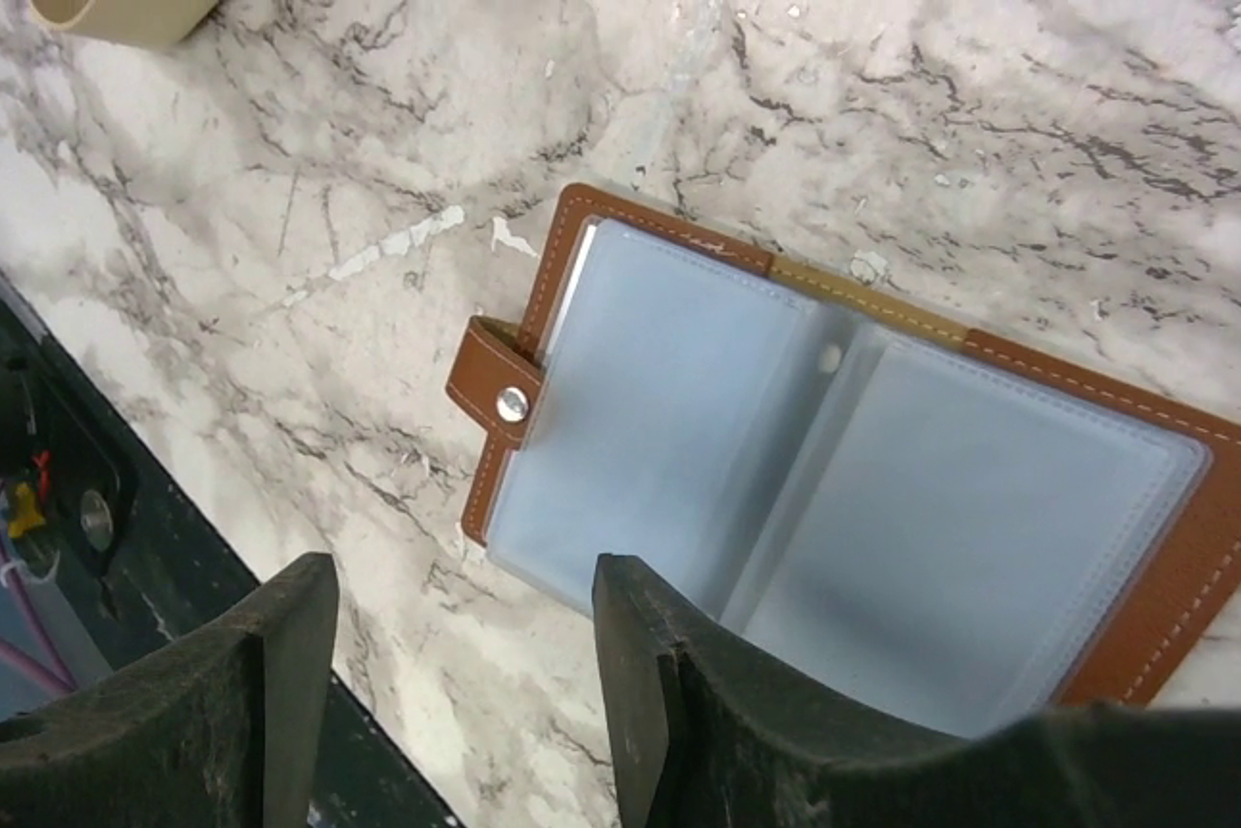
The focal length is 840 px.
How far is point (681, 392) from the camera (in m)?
0.191
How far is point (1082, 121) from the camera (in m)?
0.149
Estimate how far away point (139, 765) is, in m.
0.065
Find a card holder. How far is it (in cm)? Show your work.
Pixel: (955, 517)
Opposite edges: (461, 351), (1203, 626)
Span in the image = √((1203 - 461)² + (626 - 351)²) = 791 px
True span ≈ 16.6 cm
Depth = focal length · true span / span in the image = 840 · 16.6 / 791 = 17.6 cm
